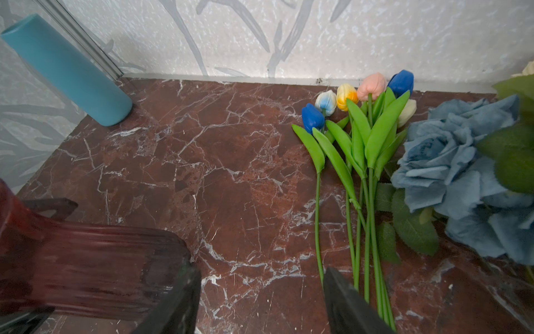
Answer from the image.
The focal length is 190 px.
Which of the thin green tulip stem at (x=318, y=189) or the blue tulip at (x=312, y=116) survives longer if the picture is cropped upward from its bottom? The blue tulip.
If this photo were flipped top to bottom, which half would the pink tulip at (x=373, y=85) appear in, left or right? Right.
